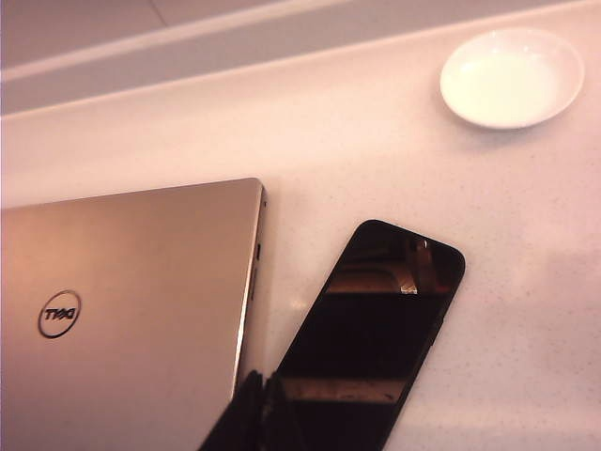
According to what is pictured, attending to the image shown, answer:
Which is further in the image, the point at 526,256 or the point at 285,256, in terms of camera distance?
the point at 285,256

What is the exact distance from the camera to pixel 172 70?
47.4 cm

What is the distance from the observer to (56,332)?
33.8cm

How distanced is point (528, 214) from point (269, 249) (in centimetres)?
19.1

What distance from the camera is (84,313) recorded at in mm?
339

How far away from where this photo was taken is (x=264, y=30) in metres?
0.421

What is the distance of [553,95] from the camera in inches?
12.83

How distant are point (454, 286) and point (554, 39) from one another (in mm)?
219

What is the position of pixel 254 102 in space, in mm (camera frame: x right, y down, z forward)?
(-52, -123, 433)

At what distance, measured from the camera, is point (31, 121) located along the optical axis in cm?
53.2

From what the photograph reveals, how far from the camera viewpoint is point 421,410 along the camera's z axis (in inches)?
10.17

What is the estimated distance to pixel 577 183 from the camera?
0.980 feet

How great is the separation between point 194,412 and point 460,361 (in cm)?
17.1

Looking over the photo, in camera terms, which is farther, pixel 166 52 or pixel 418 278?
pixel 166 52

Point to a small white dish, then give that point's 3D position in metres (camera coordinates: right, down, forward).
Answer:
[513,75], at (0.169, -0.121, 0.349)

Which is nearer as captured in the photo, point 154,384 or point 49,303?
point 154,384

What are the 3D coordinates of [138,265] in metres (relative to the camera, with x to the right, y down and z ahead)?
(-0.136, 0.034, 0.348)

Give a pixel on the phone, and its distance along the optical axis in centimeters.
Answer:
[376,320], 28.2 centimeters

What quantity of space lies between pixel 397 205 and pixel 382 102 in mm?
109
